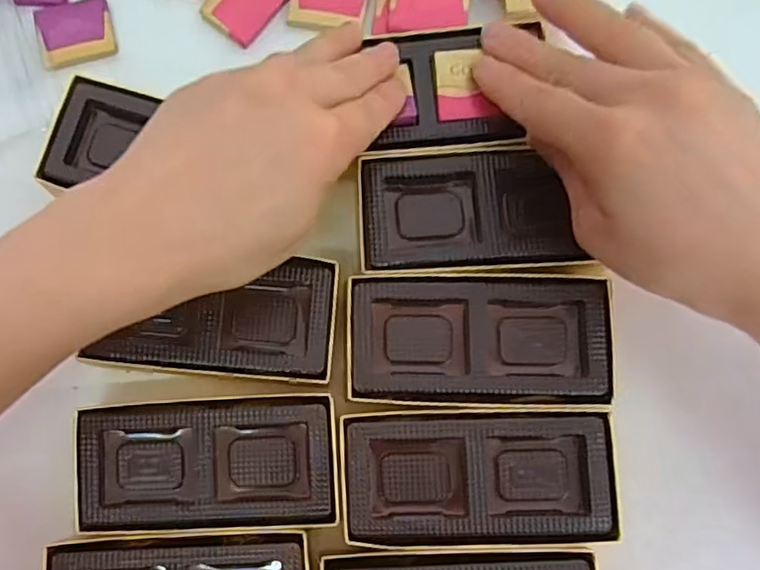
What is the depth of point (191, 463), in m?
0.26
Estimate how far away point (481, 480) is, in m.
0.26
